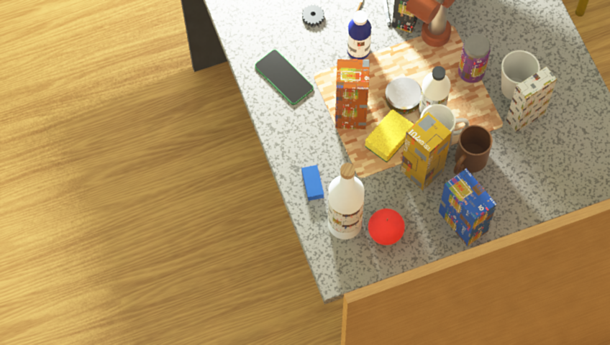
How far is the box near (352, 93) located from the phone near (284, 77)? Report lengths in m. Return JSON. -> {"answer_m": 0.27}
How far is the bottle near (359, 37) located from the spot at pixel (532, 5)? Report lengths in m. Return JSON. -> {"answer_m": 0.46}
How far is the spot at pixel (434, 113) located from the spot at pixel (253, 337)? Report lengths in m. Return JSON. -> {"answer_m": 1.03}
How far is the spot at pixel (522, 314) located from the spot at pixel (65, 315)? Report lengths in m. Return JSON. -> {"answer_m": 1.37}
